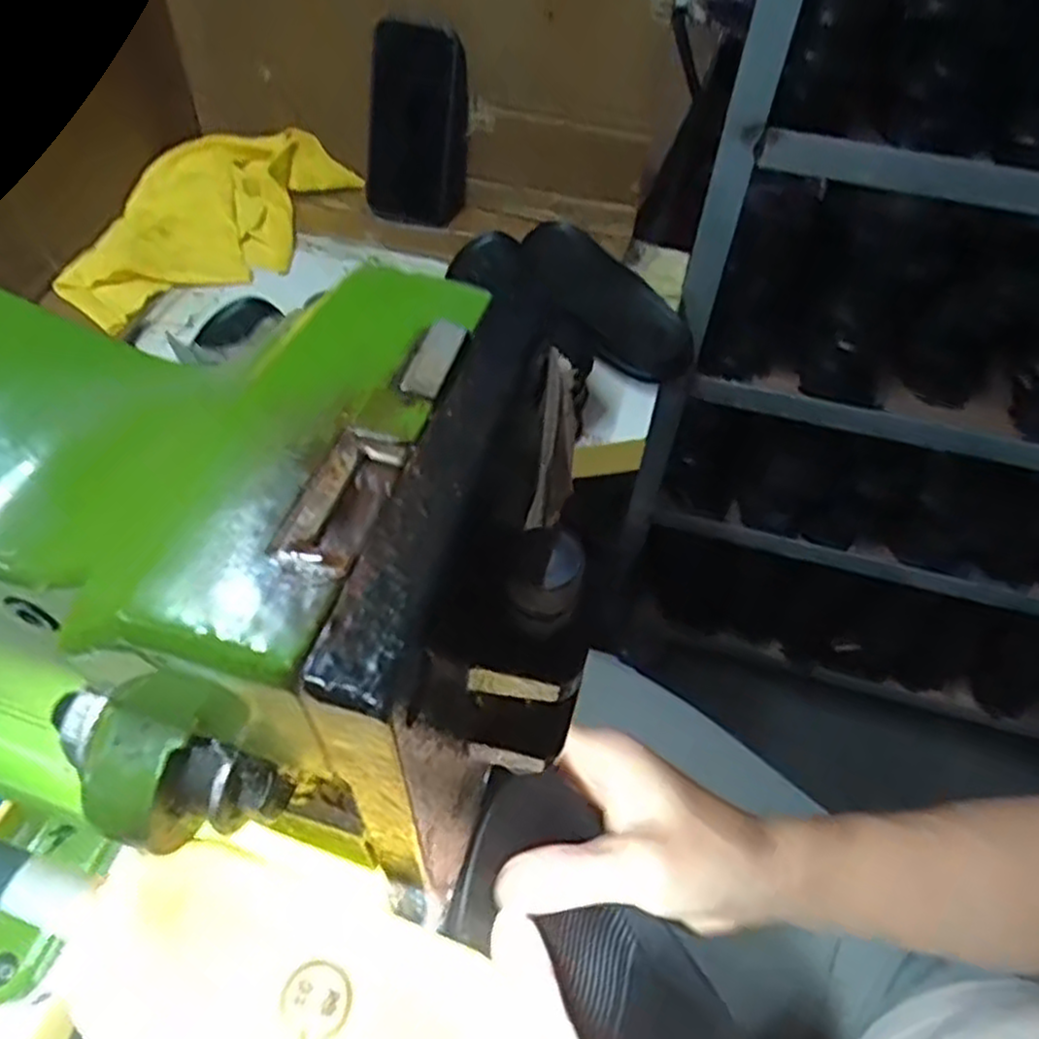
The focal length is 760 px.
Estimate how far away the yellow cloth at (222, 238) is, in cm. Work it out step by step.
Edges: (297, 130), (110, 335)
Physical size ≈ 26.6 cm
Size in pixels = sqrt((297 - 110)^2 + (335 - 130)^2) = 277 px
Depth = focal length * physical size / size in pixels = 760 * 26.6 / 277 = 73.0 cm
